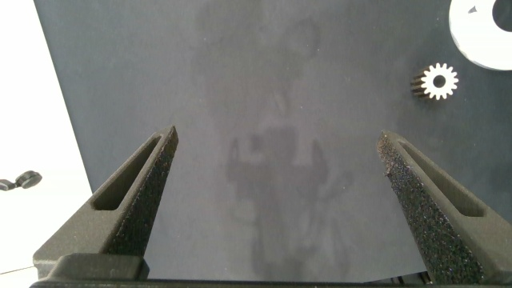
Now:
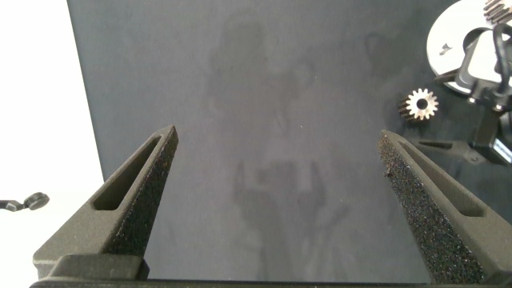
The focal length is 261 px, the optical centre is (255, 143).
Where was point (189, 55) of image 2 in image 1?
[171, 25]
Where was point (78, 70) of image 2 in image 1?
[43, 43]
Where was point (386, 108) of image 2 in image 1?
[397, 85]
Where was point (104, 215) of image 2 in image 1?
on the gripper
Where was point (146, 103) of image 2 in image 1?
[125, 82]
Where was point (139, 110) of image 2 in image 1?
[118, 91]
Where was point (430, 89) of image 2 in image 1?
[450, 63]
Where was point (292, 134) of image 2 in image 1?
[291, 115]
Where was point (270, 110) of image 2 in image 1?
[267, 89]
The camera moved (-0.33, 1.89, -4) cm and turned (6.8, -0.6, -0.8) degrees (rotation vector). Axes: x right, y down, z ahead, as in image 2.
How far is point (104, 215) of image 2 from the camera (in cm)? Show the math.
Same point in image 1: it moves with the camera, so can't triangulate
Depth by eye ≈ 7.3 cm
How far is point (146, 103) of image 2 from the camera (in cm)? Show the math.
Same point in image 1: (125, 82)
Lens distortion: small
With the camera's turn undone = (125, 82) rotated by (-6.8, 0.6, 0.8) degrees = (132, 112)
Disparity in x = 132 - 146 = -14 px
Pixels from centre = 132 - 255 = -123 px
Depth = (focal length × move right - pixels from centre × move ahead) / disparity = (261 × (-0.33) - (-123) × (-4)) / (-14) = (-86.13 - 492) / (-14) = -578.13 / (-14) = 41.3 cm
